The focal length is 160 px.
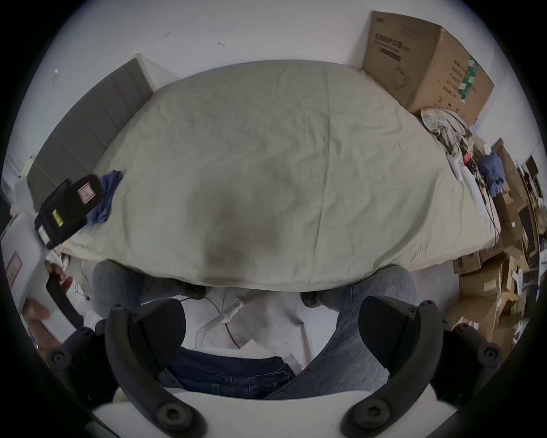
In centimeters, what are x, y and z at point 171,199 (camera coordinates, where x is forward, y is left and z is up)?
(30.5, 22.1, 4.4)

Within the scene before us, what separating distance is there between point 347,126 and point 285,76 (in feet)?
1.400

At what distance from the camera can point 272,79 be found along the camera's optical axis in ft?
1.690

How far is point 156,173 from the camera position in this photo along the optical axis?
34.1cm

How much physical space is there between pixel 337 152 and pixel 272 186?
172 mm

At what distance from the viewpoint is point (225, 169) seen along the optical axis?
0.324 metres

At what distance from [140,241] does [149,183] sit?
15.4 cm

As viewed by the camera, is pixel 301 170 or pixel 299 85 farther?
pixel 299 85

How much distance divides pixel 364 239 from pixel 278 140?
0.918 feet

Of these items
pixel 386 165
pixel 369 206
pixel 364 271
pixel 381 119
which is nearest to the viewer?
pixel 364 271

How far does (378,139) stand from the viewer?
0.346 m

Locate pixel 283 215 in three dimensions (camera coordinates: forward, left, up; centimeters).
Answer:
(27.7, -1.7, 0.7)

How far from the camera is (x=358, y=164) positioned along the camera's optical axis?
0.313 meters

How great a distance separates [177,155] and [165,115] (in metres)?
0.332

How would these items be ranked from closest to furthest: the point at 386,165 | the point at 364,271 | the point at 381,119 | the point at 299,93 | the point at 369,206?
the point at 364,271 → the point at 369,206 → the point at 386,165 → the point at 381,119 → the point at 299,93

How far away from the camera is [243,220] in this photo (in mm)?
279

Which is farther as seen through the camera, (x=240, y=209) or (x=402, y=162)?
(x=402, y=162)

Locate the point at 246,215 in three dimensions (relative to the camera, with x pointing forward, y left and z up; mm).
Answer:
(281, 48, 7)

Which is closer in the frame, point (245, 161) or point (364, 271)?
point (364, 271)

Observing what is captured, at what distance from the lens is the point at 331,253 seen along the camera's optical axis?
25.1cm

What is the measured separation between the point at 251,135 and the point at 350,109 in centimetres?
33.7

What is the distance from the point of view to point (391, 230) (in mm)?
254

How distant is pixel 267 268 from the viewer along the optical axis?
252 mm
